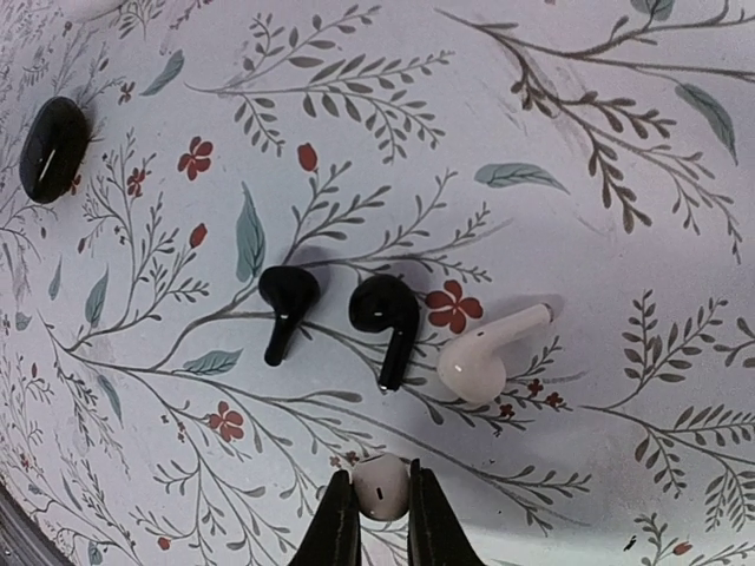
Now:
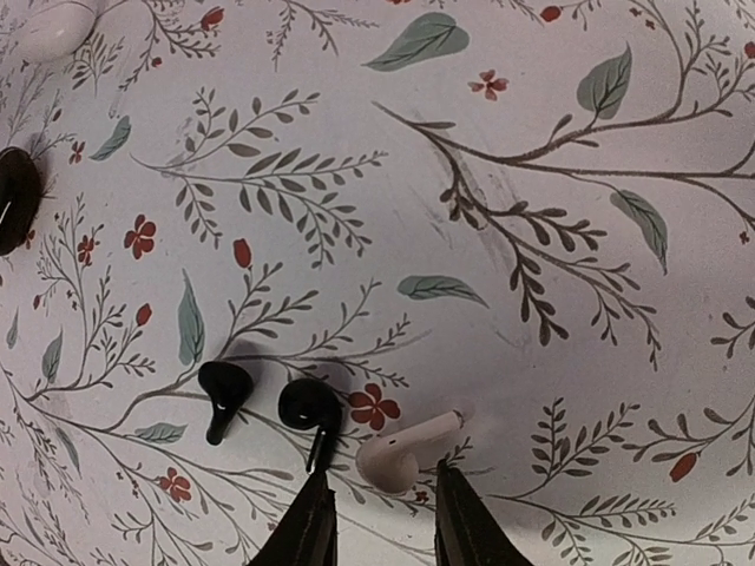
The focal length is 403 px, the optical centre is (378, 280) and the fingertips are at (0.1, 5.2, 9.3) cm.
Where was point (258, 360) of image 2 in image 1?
[325, 266]
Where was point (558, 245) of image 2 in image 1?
[632, 133]
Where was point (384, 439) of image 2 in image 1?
[470, 333]
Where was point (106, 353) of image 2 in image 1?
[155, 283]
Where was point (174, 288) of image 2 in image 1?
[232, 202]
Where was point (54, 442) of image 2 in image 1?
[96, 392]
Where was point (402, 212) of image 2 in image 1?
[474, 104]
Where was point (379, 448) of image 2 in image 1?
[464, 345]
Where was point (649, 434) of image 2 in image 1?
[739, 334]
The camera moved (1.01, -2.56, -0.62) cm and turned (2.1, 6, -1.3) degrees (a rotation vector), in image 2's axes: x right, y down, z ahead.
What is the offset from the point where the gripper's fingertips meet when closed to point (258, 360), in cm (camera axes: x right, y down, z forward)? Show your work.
Match in image 1: (325, 266)
Lens distortion: small
Without the rotation = (325, 266) rotated by (-2.1, -6, 1.3) degrees = (282, 279)
Shift in y = 279 − 360 = -81 px
Pixels from centre = 279 − 280 = -1 px
Depth = (focal length × move down − pixels from centre × move ahead) / shift = (403 × (-2.56) − (-1) × (-0.62)) / (-81) = (-1031.68 − 0.62) / (-81) = -1032.3 / (-81) = 12.7 cm
Right of the camera = (x − centre x) × depth / focal length = (258 − 378) × 12.7 / 403 = -3.8 cm
Down from the camera = (y − centre y) × depth / focal length = (360 − 280) × 12.7 / 403 = 2.5 cm
Offset = (right, down, depth) − fingertips = (-3.8, 2.5, 12.7) − (0.1, 5.2, 9.3) = (-3.9, -2.7, 3.4) cm
Would closing now pinch that exact spot? no
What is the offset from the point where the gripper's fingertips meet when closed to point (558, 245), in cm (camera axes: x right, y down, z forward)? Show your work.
Match in image 1: (632, 133)
Lens distortion: too large to triangulate
Depth by eye ≈ 10.4 cm
Right of the camera ≈ 5.0 cm
Down from the camera ≈ -1.0 cm
Offset = (right, down, depth) − fingertips = (5.0, -1.0, 10.4) − (0.1, 5.2, 9.3) = (4.9, -6.2, 1.1) cm
Would closing now pinch that exact spot? no
